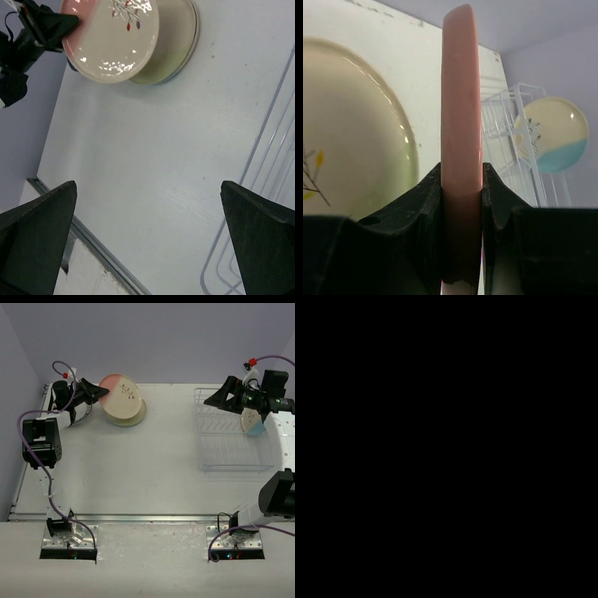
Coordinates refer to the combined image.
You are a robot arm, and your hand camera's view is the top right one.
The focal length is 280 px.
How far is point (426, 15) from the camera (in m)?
0.459
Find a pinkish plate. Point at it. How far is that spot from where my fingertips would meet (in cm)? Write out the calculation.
Where the fingertips would meet: at (463, 167), depth ≈ 14.9 cm
Pinkish plate: at (460, 69), depth ≈ 10.8 cm
Forward = object depth − fingertip depth = 10.8 − 14.9 = -4.1 cm
Right of the fingertips ≈ 0.1 cm
Down from the fingertips ≈ -4.2 cm
Straight-line distance = √(forward² + right² + down²) = √((-4.1)² + 0.1² + (-4.2)²) = 5.9 cm
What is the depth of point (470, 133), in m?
0.102
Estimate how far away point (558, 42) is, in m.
0.852
